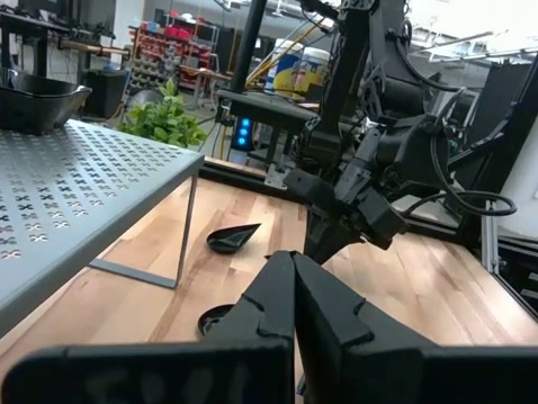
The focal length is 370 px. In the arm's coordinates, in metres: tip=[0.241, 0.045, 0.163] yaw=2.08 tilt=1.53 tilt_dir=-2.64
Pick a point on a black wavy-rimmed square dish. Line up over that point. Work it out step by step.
Black wavy-rimmed square dish: at (6, 99)
Going straight down, the gripper lands at: (264, 369)
Error right in the picture ≈ -0.212 m
Error up in the picture ≈ 0.195 m
Picture right, in the arm's axes = (cos(yaw), sin(yaw)) = (cos(2.08), sin(2.08)) = (-0.487, 0.873)
Picture up, in the arm's axes = (-sin(yaw), cos(yaw)) = (-0.873, -0.487)
Move = error right × picture right + error up × picture up = -0.212 × (-0.487, 0.873) + 0.195 × (-0.873, -0.487) = (-0.067, -0.280) m
Goal = tip + move = (0.241, 0.045) + (-0.067, -0.280) = (0.174, -0.235) m
Length of the move = √((-0.067)² + (-0.280)²) = 0.288 m
Lined up before the move (within 0.02 m)? 0.288 ≥ 0.02, so no
